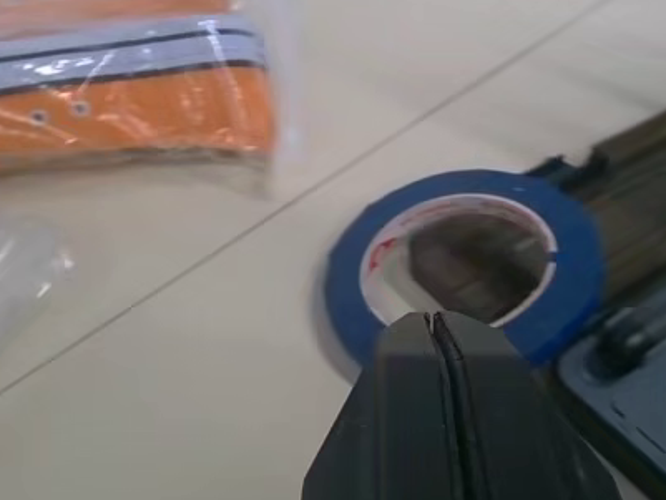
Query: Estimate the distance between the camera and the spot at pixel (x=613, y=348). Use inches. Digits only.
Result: 8.8
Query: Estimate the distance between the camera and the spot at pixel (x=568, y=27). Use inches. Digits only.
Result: 17.6
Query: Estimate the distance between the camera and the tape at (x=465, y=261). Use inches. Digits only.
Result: 10.9
